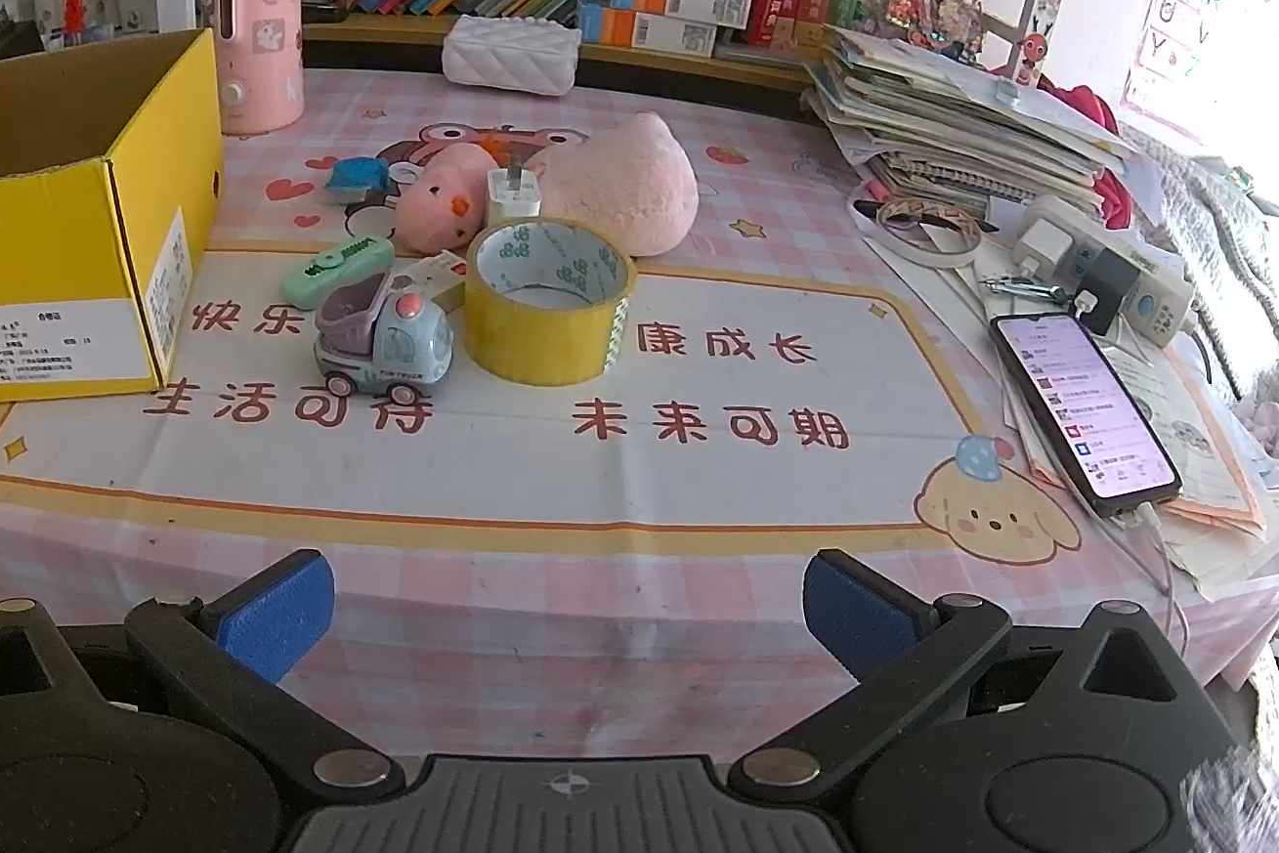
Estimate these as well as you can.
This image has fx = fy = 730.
If someone meant to list the tape roll at (x=561, y=321) and the phone at (x=1087, y=414) from left to right but mistakenly went right to left, which would they name first, the tape roll at (x=561, y=321) or the phone at (x=1087, y=414)?
[A] the phone
[B] the tape roll
Answer: A
Were the wrist camera rolled upside down about its lens axis, would the phone at (x=1087, y=414) show up to the left or right of the tape roll at (x=561, y=321)?
[A] right
[B] left
Answer: B
